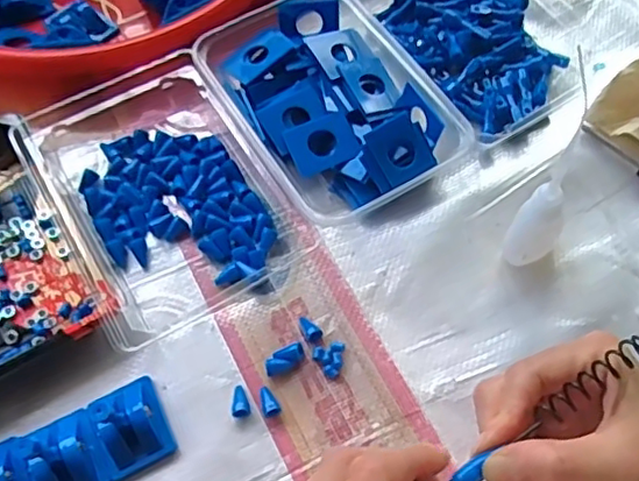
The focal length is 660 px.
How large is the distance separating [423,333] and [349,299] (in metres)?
0.046

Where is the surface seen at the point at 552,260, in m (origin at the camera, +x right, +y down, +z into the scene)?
(0.138, 0.012, 0.376)

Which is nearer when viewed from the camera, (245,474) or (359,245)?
(245,474)

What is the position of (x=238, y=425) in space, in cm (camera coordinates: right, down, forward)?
(-4.1, 9.7, 35.0)

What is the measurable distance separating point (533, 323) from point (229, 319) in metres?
0.172

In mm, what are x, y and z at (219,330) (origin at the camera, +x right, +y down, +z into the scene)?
(-55, 51, 378)

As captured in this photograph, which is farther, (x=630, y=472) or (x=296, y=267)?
(x=296, y=267)

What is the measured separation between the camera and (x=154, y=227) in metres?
0.410

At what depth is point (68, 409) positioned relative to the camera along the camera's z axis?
1.203 ft

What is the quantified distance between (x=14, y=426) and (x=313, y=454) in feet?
0.519

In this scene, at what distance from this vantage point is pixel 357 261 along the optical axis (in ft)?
1.269

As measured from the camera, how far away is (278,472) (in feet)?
1.102

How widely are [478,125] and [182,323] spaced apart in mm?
218

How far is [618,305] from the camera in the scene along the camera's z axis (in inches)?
14.10

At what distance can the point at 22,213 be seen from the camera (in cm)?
42.3

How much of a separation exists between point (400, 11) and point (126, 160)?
0.214 m

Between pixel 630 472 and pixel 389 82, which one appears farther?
pixel 389 82

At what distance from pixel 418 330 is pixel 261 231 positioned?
111 mm

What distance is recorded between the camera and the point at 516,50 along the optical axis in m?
0.443

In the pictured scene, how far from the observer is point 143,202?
41.6 cm

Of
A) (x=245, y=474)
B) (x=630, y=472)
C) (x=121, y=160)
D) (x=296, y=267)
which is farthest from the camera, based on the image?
(x=121, y=160)

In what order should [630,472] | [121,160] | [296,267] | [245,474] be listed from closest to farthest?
[630,472] → [245,474] → [296,267] → [121,160]

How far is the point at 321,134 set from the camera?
0.409 meters
